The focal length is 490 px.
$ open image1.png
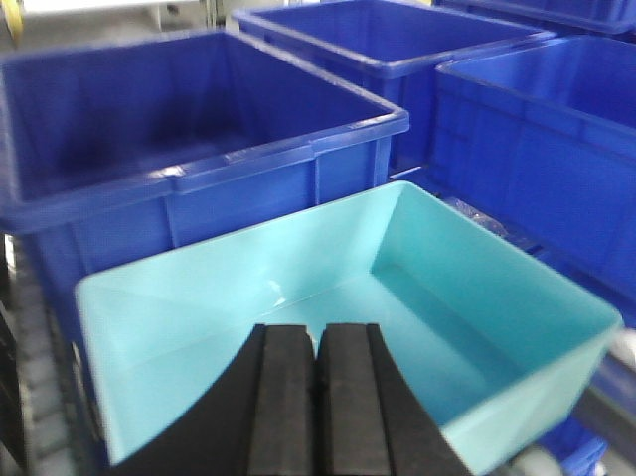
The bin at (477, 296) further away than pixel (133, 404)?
Yes

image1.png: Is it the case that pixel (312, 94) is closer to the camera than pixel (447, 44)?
Yes

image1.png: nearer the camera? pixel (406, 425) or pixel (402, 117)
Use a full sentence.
In the depth comparison of pixel (406, 425) and pixel (402, 117), the closer one is pixel (406, 425).

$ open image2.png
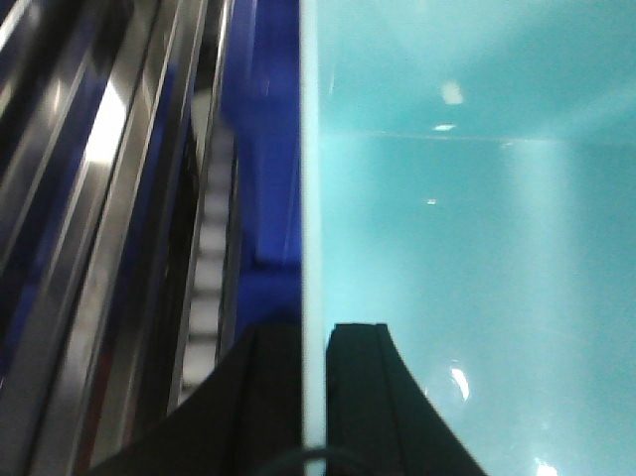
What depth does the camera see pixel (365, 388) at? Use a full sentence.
Along the camera's viewing axis, pixel (365, 388) is 8.3 centimetres out.

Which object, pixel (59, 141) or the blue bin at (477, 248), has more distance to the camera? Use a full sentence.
As for pixel (59, 141) and the blue bin at (477, 248), the farther away is pixel (59, 141).

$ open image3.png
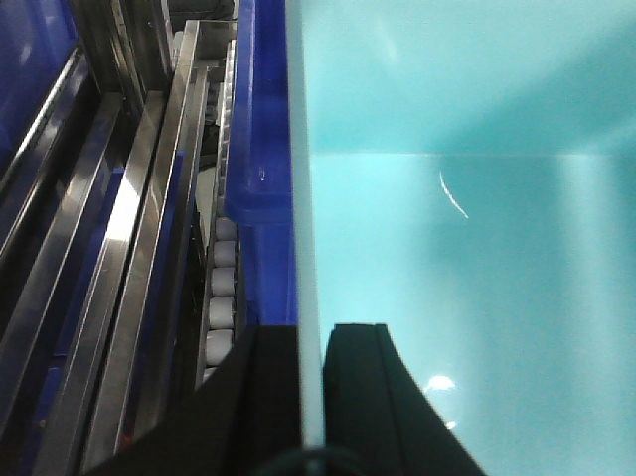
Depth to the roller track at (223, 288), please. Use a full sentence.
From where the picture was taken, the roller track at (223, 288) is about 53.0 centimetres away.

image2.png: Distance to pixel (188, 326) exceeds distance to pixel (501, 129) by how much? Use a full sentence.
Along the depth axis, pixel (188, 326) lies beyond pixel (501, 129) by 14.7 centimetres.

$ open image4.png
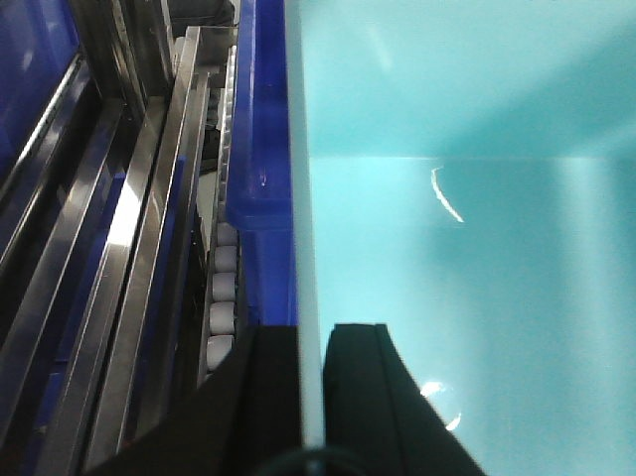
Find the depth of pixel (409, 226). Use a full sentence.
The estimated depth of pixel (409, 226) from the camera is 23.0 centimetres.

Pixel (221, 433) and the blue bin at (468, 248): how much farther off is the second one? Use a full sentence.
The depth offset of the blue bin at (468, 248) relative to pixel (221, 433) is 14.6 centimetres.

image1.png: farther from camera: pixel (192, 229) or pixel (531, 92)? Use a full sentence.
Looking at pixel (192, 229) and pixel (531, 92), the one further back is pixel (531, 92).

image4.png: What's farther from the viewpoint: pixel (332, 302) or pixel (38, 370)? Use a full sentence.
Of pixel (332, 302) and pixel (38, 370), the more remote from the camera is pixel (38, 370).

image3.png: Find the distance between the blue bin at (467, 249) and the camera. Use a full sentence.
Along the camera's viewing axis, the blue bin at (467, 249) is 21.9 centimetres out.

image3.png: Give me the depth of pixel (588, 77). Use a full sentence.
Looking through the camera, pixel (588, 77) is about 24.0 centimetres away.

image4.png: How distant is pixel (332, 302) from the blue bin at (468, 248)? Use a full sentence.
Between the blue bin at (468, 248) and pixel (332, 302), the distance is 6.6 centimetres.

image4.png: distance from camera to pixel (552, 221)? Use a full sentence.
Pixel (552, 221) is at a depth of 22.6 centimetres.

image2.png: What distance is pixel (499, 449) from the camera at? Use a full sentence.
Along the camera's viewing axis, pixel (499, 449) is 20.1 centimetres out.

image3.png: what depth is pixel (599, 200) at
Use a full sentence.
From where the picture was taken, pixel (599, 200) is about 23.3 centimetres away.

